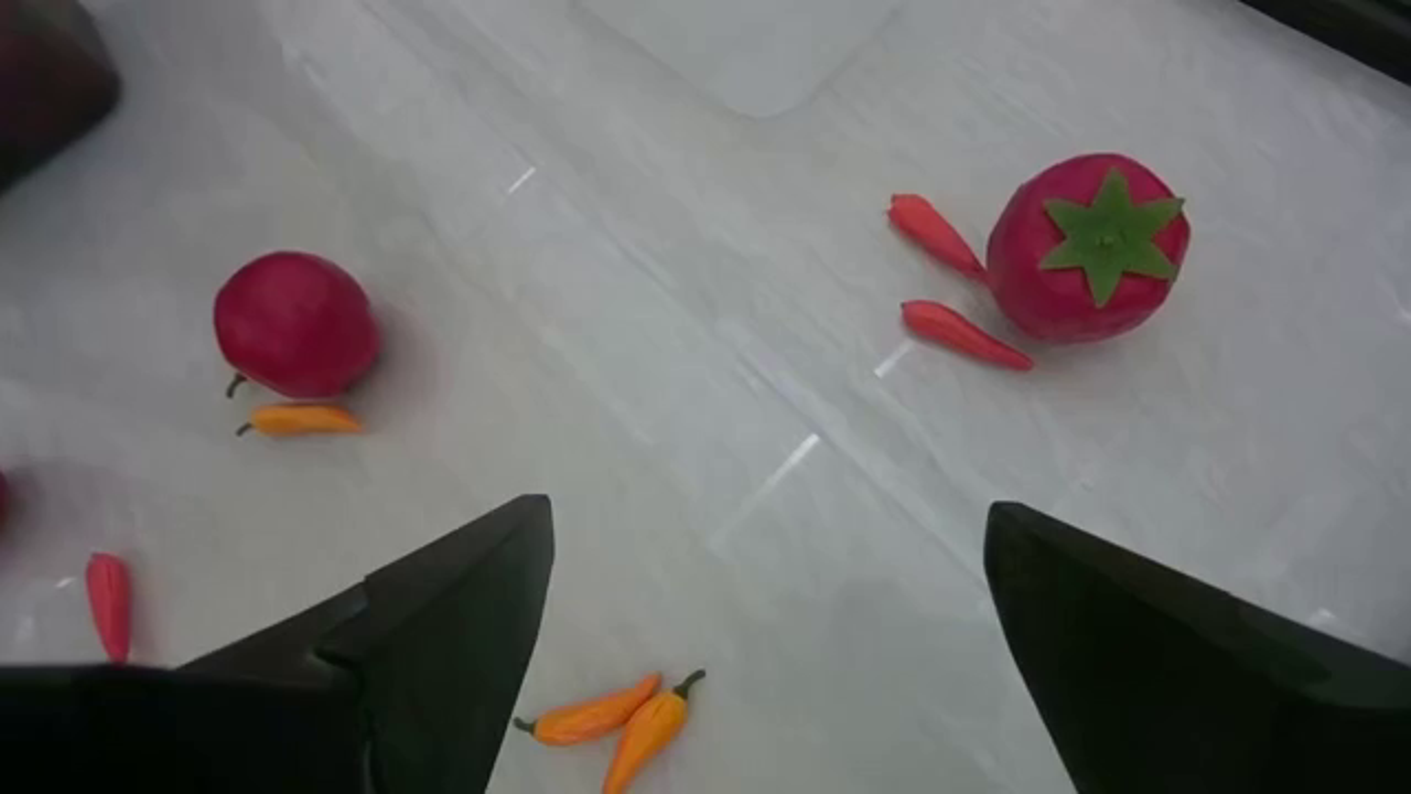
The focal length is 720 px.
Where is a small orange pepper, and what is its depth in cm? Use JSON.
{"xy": [281, 420], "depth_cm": 34.5}
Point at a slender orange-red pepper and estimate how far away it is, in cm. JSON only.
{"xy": [576, 724], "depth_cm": 28.1}
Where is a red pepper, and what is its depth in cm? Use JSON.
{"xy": [933, 320], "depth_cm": 30.0}
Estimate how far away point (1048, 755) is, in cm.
25.6
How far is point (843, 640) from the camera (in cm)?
28.0
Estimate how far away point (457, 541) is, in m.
0.086
